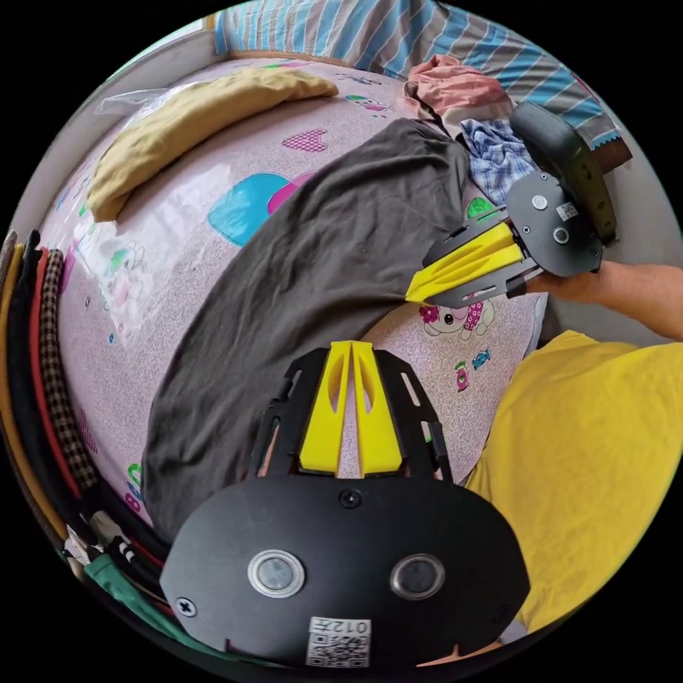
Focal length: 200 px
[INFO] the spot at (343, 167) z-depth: 19.1 cm.
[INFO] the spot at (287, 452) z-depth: 6.4 cm.
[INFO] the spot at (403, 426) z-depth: 7.5 cm.
